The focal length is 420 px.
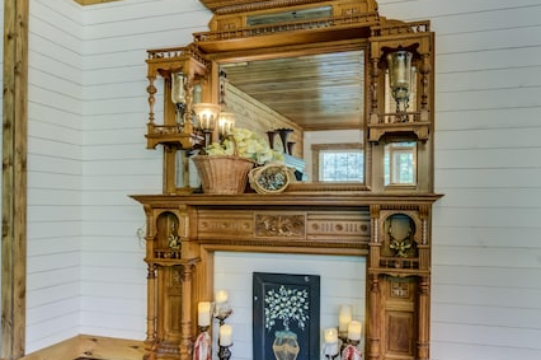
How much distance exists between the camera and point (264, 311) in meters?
2.76

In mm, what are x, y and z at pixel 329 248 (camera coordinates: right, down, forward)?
(369, 428, 2535)

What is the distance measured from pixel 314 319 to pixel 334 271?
34 cm

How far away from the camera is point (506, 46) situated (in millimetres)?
2463

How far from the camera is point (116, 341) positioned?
316 cm

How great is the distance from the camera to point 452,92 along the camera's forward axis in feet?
8.30

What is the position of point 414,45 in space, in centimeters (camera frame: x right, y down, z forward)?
(84, -78, 244)

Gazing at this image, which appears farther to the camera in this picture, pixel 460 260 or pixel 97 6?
pixel 97 6

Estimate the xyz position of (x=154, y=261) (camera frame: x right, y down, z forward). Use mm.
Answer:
(-775, 552, 2817)

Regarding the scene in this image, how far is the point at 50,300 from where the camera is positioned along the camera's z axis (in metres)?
3.05

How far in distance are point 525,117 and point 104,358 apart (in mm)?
3357

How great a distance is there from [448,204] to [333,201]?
729mm

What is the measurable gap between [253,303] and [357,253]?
2.69 ft

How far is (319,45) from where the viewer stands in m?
2.80

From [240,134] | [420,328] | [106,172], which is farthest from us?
[106,172]

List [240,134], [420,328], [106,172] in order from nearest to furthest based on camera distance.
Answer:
[420,328] → [240,134] → [106,172]

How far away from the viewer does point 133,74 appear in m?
3.29

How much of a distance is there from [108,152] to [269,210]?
1.46 m

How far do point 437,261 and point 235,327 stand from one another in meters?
1.43

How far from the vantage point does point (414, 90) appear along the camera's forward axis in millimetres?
2543

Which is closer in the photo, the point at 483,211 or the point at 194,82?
the point at 483,211

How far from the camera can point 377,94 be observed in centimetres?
255
